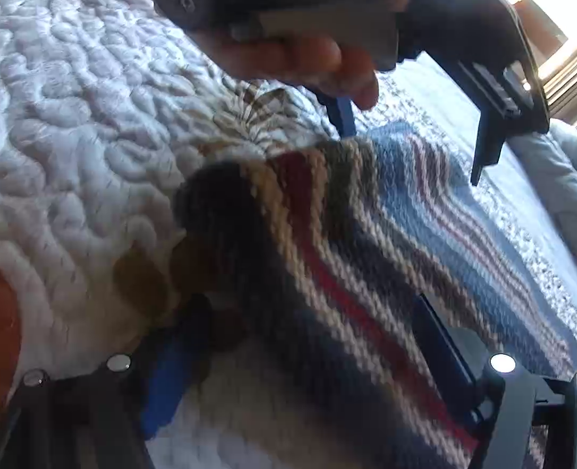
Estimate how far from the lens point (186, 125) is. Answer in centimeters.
The depth is 14.5 centimeters.

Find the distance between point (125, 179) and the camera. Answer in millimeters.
I'd estimate 111 millimeters.

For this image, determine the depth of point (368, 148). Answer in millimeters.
Roughly 154 millimeters.

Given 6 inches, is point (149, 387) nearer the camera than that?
yes

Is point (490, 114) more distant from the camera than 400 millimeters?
no

